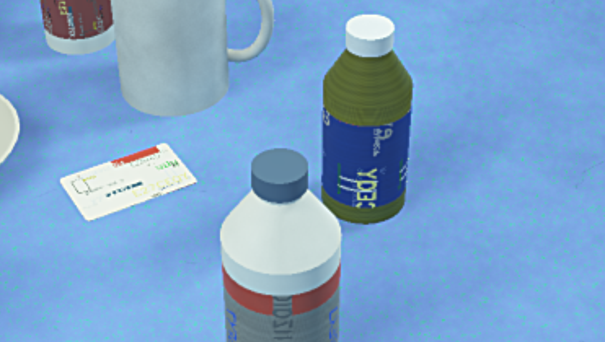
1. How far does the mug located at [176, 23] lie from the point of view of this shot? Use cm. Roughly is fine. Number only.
87
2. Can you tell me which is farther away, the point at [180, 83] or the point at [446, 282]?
point at [180, 83]
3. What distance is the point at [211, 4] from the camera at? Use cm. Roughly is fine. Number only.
88
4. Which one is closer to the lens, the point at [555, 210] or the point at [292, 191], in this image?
point at [292, 191]
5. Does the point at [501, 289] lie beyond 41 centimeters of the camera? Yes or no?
Yes.
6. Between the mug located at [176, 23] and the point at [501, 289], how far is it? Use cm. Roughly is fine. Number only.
30
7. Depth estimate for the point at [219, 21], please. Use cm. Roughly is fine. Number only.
90
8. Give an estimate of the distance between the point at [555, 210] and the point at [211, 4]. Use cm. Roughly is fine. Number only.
29
